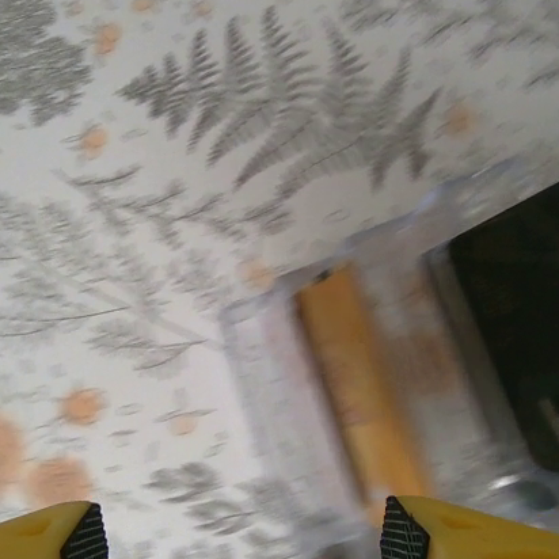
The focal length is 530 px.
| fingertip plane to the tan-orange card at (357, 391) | 8 centimeters |
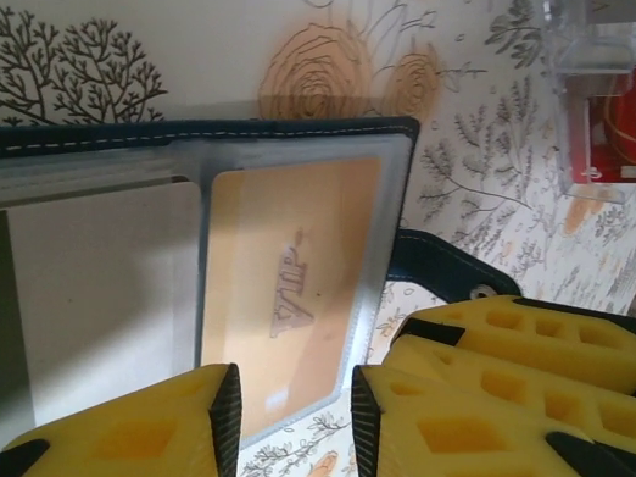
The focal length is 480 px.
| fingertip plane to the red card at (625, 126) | 15 centimeters |
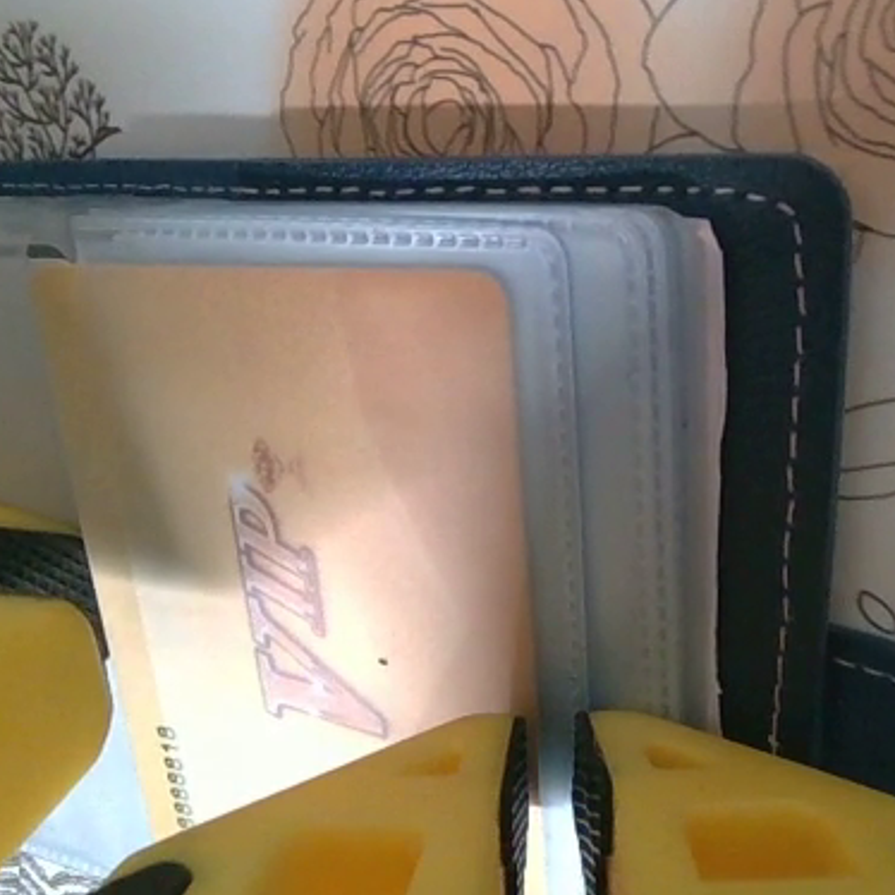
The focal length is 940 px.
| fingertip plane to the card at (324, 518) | 1 centimeter |
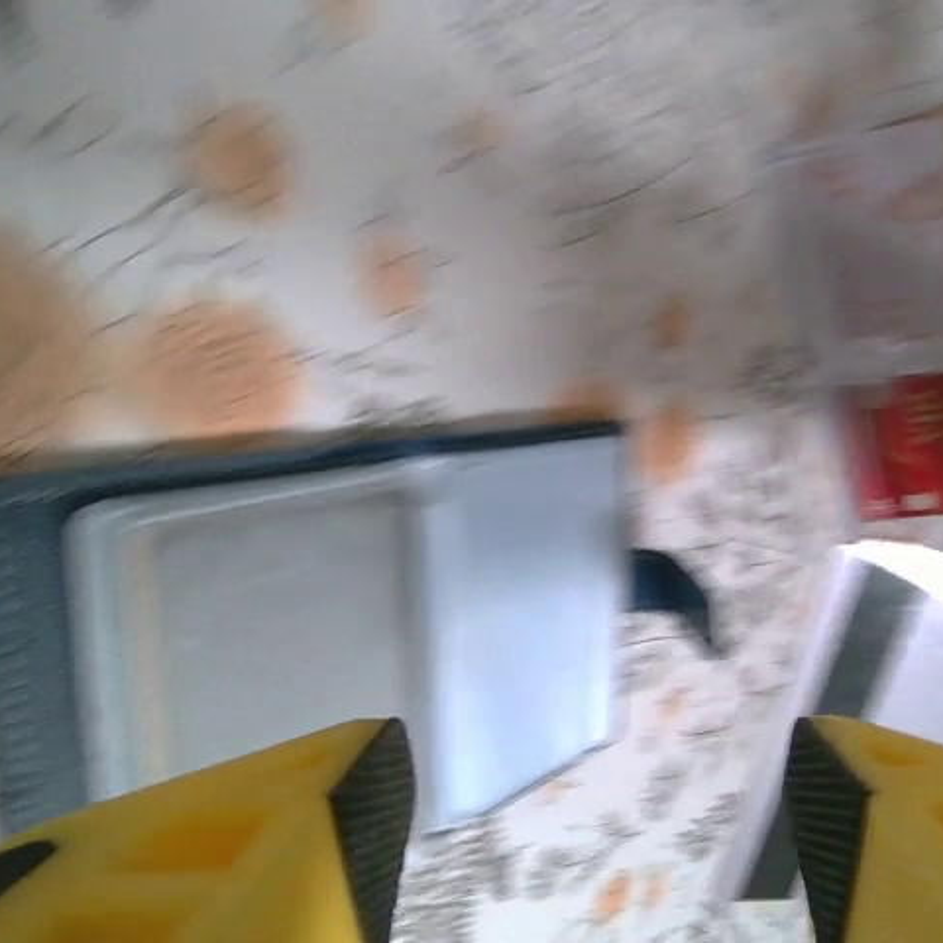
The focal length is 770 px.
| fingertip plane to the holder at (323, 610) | 6 centimeters |
